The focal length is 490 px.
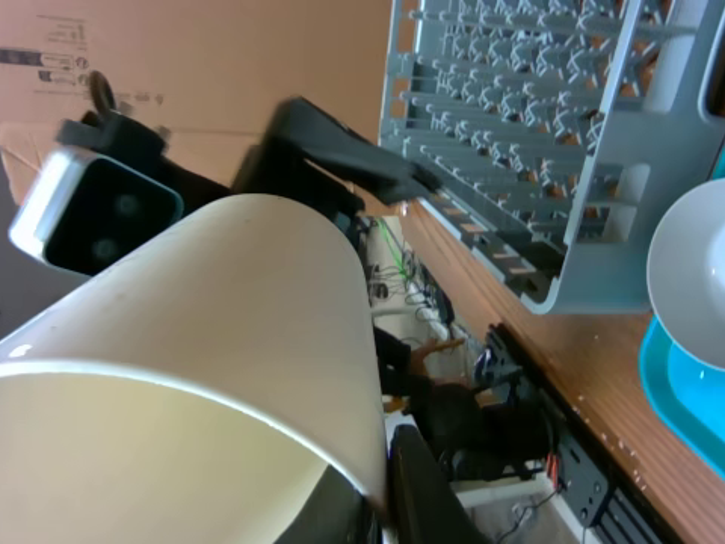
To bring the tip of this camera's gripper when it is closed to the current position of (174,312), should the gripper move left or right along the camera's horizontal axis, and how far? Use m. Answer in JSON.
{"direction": "left", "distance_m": 0.032}

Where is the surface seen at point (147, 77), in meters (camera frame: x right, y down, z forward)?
(-0.330, -0.298, 0.761)

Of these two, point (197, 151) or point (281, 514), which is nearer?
point (281, 514)

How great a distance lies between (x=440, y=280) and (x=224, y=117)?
0.45 m

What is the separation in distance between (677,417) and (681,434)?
1.4 centimetres

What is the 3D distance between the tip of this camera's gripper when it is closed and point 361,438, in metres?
0.02

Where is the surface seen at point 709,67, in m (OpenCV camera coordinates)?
(0.228, -0.134, 0.309)

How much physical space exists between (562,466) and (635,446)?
81 millimetres

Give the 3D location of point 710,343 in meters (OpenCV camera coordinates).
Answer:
(0.231, 0.048, 0.314)

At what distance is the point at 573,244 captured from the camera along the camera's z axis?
0.35m

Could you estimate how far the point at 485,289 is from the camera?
0.66m

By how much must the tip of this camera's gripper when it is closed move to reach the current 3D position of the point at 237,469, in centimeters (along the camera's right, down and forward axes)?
(-3.2, 1.1, 1.9)

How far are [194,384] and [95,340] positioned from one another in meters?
0.02

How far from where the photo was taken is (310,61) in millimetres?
798

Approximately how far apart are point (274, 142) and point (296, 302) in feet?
0.43

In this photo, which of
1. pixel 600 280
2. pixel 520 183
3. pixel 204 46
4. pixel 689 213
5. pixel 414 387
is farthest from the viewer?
pixel 204 46

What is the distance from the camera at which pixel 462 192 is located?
0.63 m

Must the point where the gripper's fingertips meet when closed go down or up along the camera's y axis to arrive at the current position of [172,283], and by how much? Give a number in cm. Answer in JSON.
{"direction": "up", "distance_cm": 3.3}

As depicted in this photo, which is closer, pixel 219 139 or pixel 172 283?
pixel 172 283

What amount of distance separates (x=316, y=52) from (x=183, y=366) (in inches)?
32.20

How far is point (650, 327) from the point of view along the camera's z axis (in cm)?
38.6

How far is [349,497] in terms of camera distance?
0.07 meters

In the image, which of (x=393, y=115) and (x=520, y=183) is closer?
(x=520, y=183)

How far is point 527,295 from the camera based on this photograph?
405mm

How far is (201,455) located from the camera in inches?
4.48

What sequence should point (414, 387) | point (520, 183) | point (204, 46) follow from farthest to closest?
1. point (204, 46)
2. point (520, 183)
3. point (414, 387)

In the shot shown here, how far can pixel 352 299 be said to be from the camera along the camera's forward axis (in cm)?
10.6
